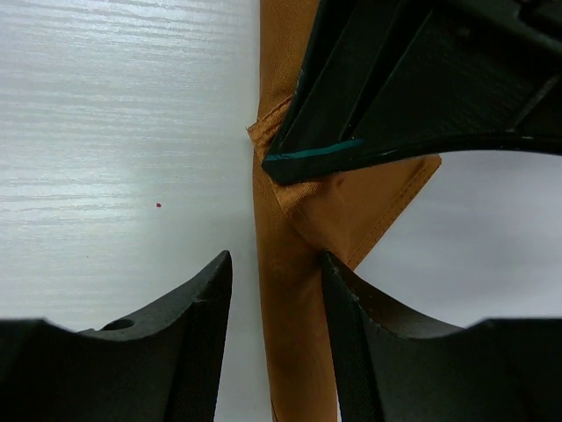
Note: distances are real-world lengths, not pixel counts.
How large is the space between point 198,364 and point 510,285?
0.698 ft

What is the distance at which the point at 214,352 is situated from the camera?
10.8 centimetres

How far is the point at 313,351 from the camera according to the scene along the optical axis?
16.0cm

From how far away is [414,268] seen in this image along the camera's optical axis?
19.5 cm

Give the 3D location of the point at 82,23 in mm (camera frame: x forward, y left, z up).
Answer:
(131, 76, 73)

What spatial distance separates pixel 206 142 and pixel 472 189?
0.15 meters

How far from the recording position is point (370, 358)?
6.9 cm

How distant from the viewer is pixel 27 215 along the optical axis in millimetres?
139

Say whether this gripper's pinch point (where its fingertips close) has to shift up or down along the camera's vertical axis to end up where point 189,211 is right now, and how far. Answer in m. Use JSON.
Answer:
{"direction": "up", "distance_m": 0.021}

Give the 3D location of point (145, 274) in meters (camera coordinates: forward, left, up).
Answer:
(0.157, 0.061, -0.029)

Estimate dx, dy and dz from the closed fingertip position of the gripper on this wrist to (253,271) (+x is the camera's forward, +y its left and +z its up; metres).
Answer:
(0.021, 0.011, -0.009)

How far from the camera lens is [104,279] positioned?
6.00 inches

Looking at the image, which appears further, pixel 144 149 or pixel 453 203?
pixel 453 203

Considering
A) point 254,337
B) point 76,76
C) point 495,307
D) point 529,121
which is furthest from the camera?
point 495,307

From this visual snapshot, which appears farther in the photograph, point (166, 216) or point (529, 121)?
point (166, 216)

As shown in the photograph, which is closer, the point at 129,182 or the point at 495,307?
the point at 129,182

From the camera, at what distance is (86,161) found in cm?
14.1

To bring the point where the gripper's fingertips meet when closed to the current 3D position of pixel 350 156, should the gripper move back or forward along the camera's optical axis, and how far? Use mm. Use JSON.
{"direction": "back", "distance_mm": 35}

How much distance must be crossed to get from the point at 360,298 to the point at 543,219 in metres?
0.19

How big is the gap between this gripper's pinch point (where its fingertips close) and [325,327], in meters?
0.04

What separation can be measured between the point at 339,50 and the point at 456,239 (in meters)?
0.14

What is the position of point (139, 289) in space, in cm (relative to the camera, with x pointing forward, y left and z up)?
(15.7, 6.4, -3.6)

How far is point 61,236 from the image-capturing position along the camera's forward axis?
144mm

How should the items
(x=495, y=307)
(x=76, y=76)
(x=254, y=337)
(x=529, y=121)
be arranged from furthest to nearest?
(x=495, y=307), (x=254, y=337), (x=76, y=76), (x=529, y=121)

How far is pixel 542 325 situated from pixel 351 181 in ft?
0.44

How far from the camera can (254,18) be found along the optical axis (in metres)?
0.15

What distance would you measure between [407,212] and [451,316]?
0.08 metres
